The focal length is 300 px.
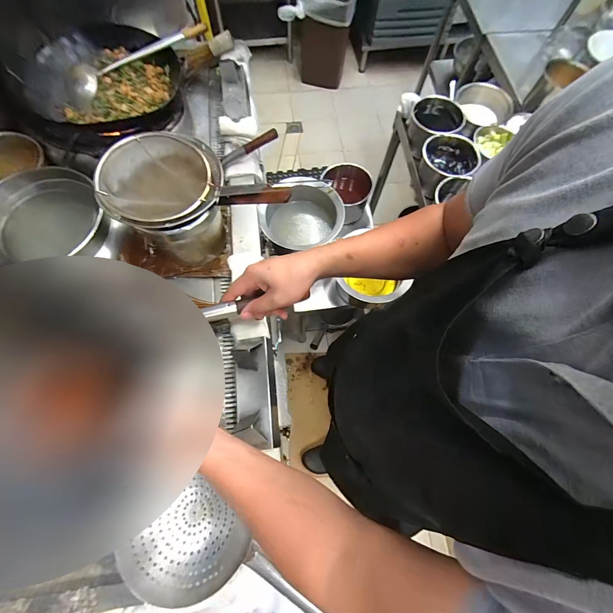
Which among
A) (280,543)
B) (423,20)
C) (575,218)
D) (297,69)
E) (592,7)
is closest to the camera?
(575,218)

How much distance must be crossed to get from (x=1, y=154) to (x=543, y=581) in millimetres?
1279

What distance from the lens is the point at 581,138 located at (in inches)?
7.83

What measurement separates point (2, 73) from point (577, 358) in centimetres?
128.9

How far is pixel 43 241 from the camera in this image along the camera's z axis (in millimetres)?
784

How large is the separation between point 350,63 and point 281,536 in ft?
7.226

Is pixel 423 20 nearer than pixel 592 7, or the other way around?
pixel 592 7

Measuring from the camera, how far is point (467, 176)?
0.767 m

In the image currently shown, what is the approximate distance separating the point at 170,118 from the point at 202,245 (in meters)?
0.443

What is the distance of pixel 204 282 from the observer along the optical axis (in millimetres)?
853

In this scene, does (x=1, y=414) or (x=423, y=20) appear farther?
(x=423, y=20)

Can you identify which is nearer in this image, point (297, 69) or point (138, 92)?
point (138, 92)

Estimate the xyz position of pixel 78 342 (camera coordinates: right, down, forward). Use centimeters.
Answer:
(-55.8, 8.9, 73.4)

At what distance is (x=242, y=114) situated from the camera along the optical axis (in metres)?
0.913

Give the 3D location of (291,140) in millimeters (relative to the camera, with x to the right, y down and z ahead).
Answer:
(-88, -966, 1747)

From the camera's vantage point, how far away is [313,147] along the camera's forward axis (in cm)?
176.8

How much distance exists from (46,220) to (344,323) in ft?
3.279

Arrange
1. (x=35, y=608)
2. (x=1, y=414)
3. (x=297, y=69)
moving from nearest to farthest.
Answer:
(x=35, y=608) < (x=1, y=414) < (x=297, y=69)

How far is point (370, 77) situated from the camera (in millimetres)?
1820

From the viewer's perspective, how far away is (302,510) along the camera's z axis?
33.3 cm

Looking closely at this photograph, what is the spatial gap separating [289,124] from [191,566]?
6.440 ft

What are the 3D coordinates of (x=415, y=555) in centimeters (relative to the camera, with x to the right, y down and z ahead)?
(9.7, 22.2, 26.8)

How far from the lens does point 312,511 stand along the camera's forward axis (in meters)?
0.330
